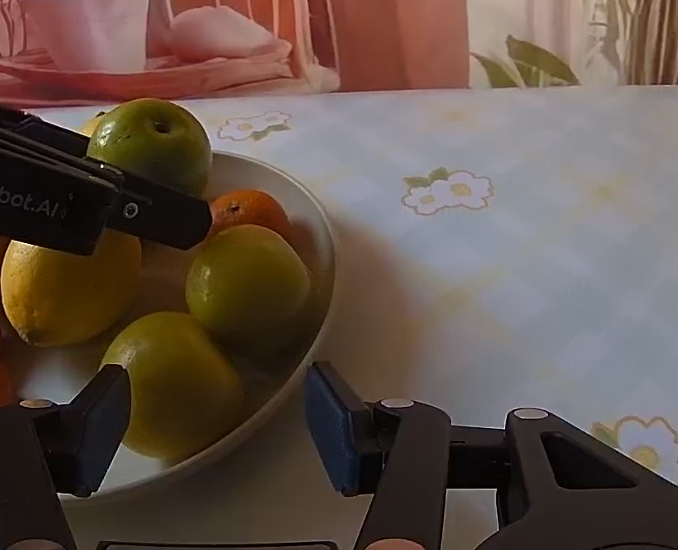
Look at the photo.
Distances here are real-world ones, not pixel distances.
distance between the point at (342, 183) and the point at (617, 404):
18cm
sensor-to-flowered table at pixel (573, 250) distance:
26cm
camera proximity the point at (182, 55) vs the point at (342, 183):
the point at (342, 183)
